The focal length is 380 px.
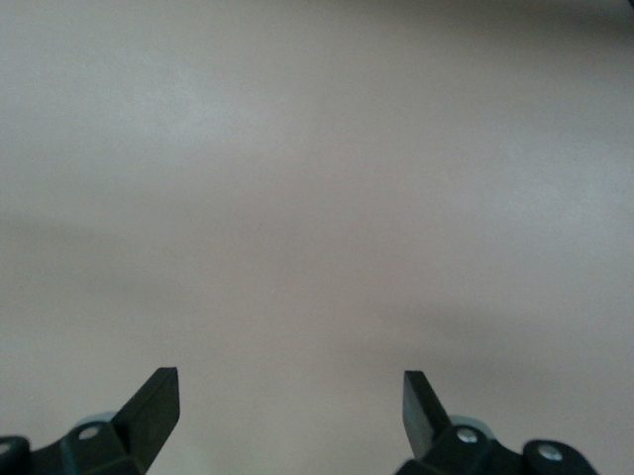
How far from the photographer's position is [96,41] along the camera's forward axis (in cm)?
55.2

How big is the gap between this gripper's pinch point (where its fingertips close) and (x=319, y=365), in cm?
45.3

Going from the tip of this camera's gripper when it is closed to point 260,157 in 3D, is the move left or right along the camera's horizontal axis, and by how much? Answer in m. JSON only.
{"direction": "left", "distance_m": 0.076}

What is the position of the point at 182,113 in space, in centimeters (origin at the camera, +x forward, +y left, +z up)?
(55.9, 20.0, 18.4)

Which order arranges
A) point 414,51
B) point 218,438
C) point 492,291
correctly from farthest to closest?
point 218,438
point 492,291
point 414,51

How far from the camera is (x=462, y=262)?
567mm

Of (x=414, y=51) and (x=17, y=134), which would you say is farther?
(x=17, y=134)

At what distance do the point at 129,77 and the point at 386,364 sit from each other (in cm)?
57.6

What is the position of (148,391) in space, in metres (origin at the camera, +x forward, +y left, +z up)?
(0.131, 0.059, -0.052)

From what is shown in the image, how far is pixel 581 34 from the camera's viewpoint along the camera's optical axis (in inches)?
20.59

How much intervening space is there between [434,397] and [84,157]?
0.619m

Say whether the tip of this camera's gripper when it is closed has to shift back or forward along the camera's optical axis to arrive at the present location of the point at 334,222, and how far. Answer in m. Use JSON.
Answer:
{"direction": "forward", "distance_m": 0.404}

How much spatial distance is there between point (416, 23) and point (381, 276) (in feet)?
1.190

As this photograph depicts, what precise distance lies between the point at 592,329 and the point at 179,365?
636 mm

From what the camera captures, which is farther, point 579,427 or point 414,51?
point 579,427

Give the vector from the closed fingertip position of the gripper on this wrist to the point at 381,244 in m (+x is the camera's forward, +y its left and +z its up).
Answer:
(0.405, -0.103, 0.051)

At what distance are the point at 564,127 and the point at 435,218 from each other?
0.722 feet

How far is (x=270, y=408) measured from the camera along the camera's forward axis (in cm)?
60.7

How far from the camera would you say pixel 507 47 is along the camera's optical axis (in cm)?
52.9

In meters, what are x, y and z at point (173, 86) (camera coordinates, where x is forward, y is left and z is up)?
(0.555, 0.212, 0.222)

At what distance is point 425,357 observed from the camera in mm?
585

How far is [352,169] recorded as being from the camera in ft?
1.830

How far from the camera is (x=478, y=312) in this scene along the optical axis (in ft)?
1.883

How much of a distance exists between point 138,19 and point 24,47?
0.176 m

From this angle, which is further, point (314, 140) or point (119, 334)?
point (119, 334)

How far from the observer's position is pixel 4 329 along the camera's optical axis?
610mm

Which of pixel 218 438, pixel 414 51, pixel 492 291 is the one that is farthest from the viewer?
pixel 218 438
